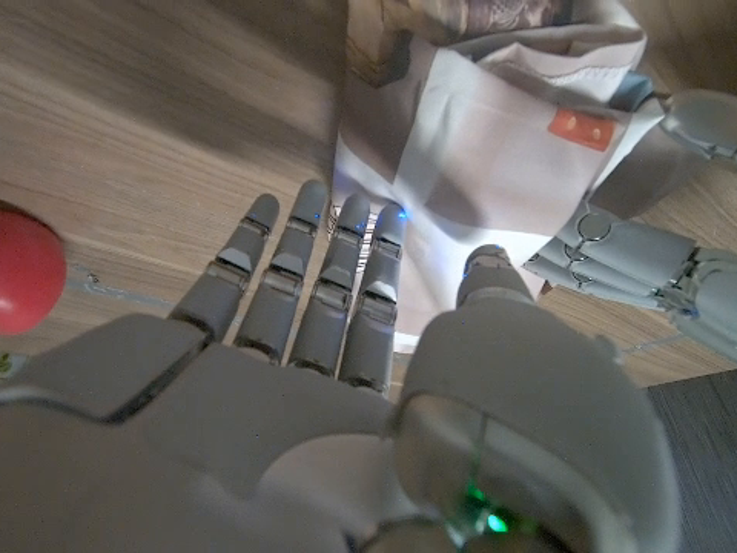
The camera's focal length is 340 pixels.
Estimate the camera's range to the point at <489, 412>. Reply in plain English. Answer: Close to 48 mm.
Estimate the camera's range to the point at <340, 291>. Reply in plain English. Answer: Close to 117 mm.
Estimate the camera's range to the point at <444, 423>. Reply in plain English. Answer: Close to 49 mm.
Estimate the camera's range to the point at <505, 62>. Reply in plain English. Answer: Close to 133 mm.
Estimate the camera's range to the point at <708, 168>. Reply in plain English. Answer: Close to 226 mm.
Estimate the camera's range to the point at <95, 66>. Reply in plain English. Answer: Close to 150 mm.
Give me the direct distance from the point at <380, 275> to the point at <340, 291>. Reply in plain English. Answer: I get 17 mm.
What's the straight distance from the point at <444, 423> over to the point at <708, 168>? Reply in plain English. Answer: Roughly 273 mm.
